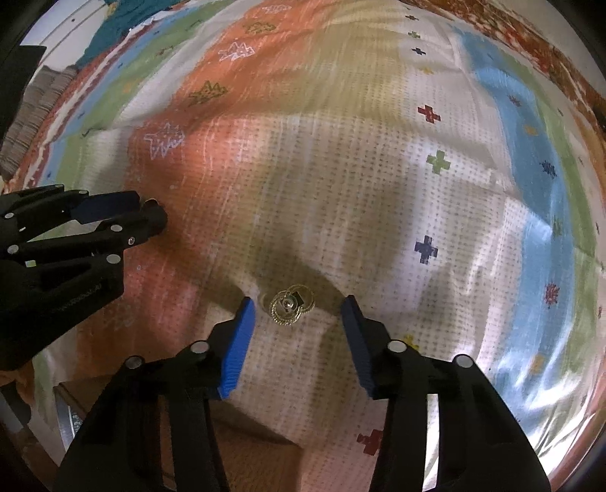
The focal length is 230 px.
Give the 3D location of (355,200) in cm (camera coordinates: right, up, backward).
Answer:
(3.0, 2.7, -12.9)

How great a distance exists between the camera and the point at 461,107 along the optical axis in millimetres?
137

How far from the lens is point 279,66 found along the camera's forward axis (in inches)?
6.27

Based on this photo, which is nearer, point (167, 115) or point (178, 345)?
point (178, 345)

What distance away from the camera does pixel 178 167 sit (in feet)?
0.465

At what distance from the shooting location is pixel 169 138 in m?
0.140

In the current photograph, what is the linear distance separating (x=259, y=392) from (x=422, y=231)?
130 mm

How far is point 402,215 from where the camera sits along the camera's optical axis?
12.3 centimetres

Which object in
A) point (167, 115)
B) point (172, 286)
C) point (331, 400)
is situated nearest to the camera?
point (331, 400)

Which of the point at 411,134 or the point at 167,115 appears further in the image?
the point at 167,115

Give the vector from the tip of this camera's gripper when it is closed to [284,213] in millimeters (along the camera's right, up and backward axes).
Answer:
(-11, 56, -2)

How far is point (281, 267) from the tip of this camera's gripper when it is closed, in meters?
0.029

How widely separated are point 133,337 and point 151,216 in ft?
0.276

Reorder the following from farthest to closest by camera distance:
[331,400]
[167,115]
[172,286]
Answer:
[167,115] → [172,286] → [331,400]

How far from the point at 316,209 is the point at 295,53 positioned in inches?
6.56

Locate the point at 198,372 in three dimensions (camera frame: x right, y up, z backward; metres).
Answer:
(-0.035, -0.042, -0.065)

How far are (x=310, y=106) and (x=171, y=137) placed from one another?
104 millimetres

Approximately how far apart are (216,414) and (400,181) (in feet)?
0.593

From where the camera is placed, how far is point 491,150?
127 millimetres

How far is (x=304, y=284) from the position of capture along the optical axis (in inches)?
4.84

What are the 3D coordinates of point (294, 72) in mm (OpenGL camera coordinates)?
(-7, 147, -155)

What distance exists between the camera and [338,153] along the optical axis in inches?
5.17

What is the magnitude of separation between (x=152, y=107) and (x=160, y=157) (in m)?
0.084

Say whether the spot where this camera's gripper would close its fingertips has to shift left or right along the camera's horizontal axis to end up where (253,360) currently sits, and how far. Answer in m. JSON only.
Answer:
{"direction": "left", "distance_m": 0.028}

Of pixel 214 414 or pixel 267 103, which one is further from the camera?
pixel 267 103

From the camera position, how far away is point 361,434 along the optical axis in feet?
0.312

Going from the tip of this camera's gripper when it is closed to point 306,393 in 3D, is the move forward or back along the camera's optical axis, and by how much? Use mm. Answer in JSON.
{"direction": "back", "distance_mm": 20}
